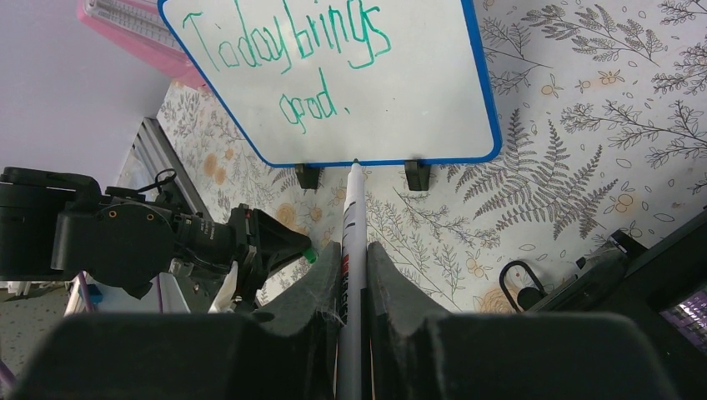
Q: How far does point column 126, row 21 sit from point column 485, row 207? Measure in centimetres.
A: About 52.3 cm.
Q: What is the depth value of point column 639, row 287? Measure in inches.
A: About 8.2 in.
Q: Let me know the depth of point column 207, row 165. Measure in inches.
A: About 24.0 in.
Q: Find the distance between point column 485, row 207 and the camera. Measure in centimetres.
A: About 31.9 cm.
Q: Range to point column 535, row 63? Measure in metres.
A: About 0.306 m.
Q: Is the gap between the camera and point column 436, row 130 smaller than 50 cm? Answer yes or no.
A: Yes.
